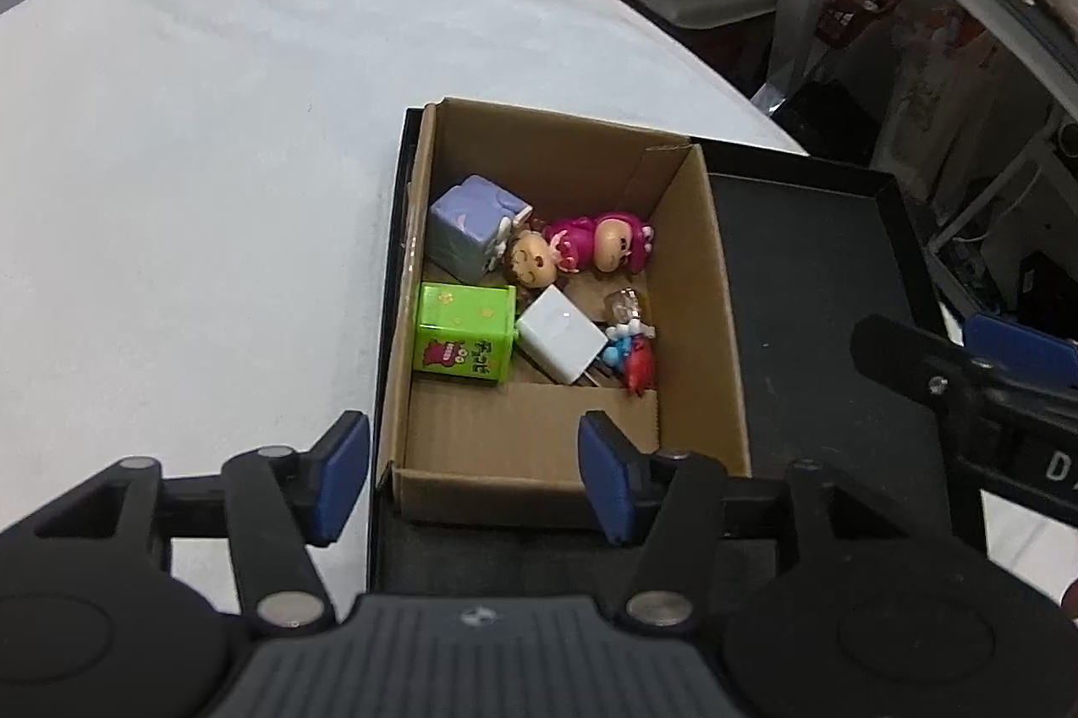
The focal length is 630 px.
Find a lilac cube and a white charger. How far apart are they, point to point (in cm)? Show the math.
Lilac cube: pixel (475, 223), depth: about 33.7 cm
White charger: pixel (562, 337), depth: about 33.7 cm
Gap across the image: about 7.7 cm
Depth gap = 33.7 - 33.7 = 0.0 cm
Total distance = sqrt(gap across the image^2 + depth gap^2) = sqrt(7.7^2 + 0.0^2) = 7.7 cm
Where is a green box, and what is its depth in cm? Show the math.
Pixel: (464, 333)
Edge pixels: (462, 377), (468, 285)
Apparent size = sqrt((468 - 462)^2 + (377 - 285)^2) = 92 px
Real size: about 4.7 cm
Depth = focal length * real size / apparent size = 630 * 4.7 / 92 = 32.2 cm
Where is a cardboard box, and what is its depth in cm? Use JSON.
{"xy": [704, 253], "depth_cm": 31.1}
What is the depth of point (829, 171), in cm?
44.2
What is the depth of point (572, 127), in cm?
33.1
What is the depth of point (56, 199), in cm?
37.5
